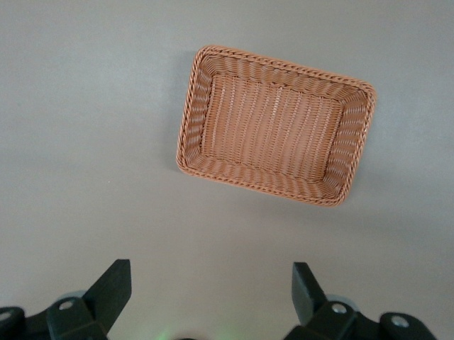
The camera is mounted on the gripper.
shift to point the gripper at the brown wicker basket at column 187, row 127 = Left by 70 mm and up by 117 mm.
